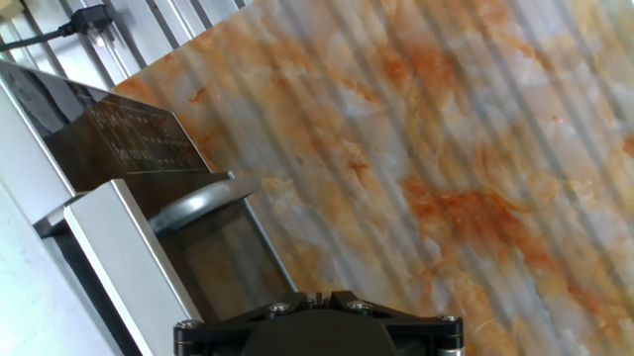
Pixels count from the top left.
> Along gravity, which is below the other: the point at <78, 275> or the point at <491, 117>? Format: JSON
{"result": "point at <491, 117>"}
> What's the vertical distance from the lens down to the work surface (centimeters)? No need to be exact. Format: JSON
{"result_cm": 47}
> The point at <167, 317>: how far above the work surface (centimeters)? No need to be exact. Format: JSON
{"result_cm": 26}
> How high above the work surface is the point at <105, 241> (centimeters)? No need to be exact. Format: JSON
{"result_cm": 27}
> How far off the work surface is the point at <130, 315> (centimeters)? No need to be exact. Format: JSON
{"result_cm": 27}
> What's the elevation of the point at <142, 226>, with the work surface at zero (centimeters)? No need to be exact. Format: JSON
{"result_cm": 25}
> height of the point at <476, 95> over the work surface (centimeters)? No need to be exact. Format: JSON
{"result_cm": 0}
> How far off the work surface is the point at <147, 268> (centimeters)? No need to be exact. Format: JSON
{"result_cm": 26}
